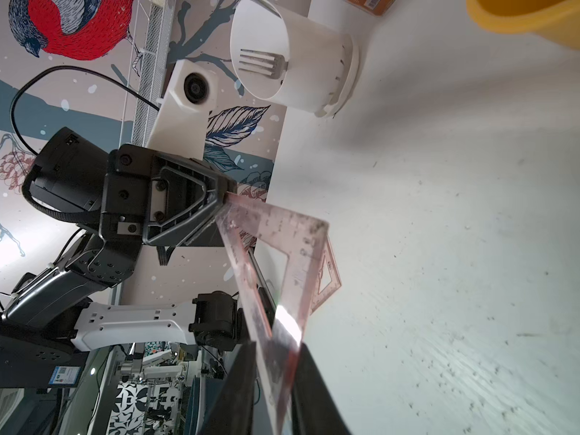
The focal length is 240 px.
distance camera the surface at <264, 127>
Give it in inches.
Roughly 27.3 in.
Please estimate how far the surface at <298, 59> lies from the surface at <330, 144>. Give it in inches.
4.6 in
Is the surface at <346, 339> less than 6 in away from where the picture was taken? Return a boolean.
false
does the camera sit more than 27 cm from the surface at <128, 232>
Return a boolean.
false
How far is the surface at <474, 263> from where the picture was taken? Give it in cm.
Around 17.7 cm.
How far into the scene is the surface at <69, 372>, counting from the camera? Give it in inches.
Looks like 15.1 in.
